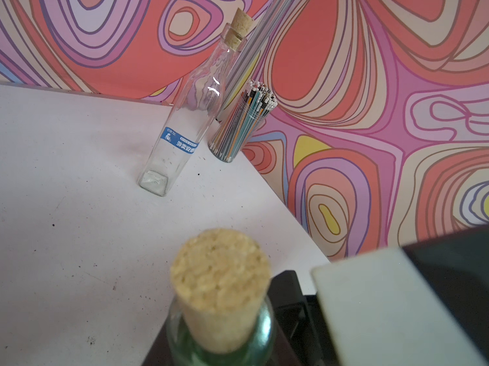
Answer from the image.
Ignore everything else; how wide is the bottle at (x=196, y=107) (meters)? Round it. about 0.05 meters
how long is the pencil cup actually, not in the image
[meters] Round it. about 0.15 meters
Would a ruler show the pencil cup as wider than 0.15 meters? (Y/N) N
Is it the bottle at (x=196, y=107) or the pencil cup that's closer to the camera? the bottle
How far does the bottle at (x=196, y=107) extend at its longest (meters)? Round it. about 0.25 meters
